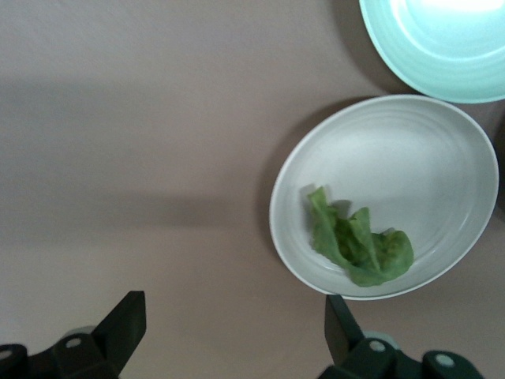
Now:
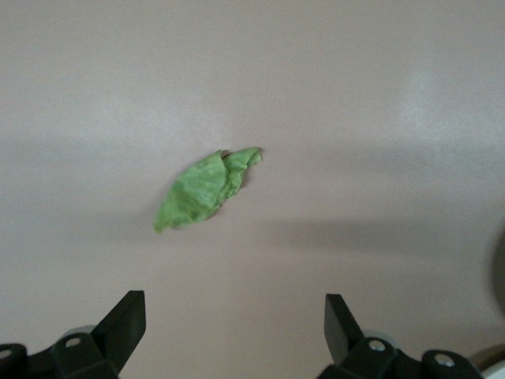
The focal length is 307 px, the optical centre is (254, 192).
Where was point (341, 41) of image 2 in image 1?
out of view
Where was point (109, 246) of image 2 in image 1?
out of view
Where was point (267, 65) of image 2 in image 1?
out of view
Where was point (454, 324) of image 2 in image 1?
[279, 68]
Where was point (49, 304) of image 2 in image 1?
out of view
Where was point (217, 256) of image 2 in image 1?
out of view
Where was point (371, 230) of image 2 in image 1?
out of view
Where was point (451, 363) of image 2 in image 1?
on the gripper
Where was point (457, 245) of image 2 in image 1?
out of view
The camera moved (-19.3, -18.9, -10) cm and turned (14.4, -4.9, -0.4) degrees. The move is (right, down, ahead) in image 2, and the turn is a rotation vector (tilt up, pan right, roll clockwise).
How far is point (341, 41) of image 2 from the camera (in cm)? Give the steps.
In image 1: out of view, so can't triangulate
Estimated depth ≈ 31.4 cm
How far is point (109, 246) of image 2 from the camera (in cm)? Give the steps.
In image 1: out of view, so can't triangulate
Estimated depth ≈ 36.5 cm
